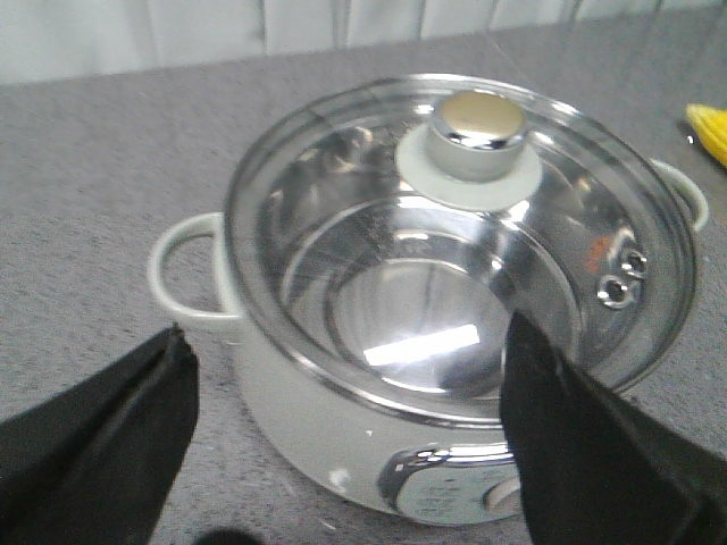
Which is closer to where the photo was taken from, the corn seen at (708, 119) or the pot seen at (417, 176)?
pot
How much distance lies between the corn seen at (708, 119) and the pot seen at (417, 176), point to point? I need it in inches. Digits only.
16.7
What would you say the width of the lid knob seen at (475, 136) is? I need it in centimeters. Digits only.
4.2
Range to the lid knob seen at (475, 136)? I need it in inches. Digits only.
9.5
